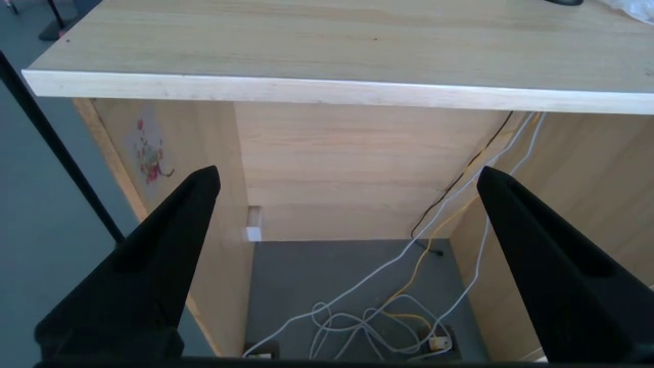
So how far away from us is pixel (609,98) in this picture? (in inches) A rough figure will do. Pixel (609,98) has a depth from the camera of 10 in.
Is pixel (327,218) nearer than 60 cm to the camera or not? No
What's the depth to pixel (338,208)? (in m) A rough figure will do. In camera coordinates, pixel (338,208) has a depth of 1.09 m.
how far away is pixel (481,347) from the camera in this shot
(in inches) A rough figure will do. The camera sees pixel (481,347) at a depth of 42 in.
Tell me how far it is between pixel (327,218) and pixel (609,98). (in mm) Going straight from pixel (327,218) to pixel (609,98) covers 914 mm.
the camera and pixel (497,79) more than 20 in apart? No
